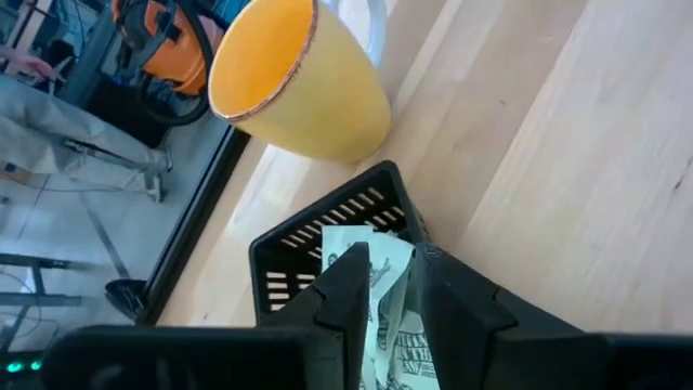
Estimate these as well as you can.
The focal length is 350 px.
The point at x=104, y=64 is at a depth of 205 cm.
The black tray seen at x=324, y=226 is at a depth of 21 cm.
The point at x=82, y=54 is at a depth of 198 cm.
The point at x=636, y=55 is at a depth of 18 cm.
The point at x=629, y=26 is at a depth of 18 cm.
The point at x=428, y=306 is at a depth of 9 cm.
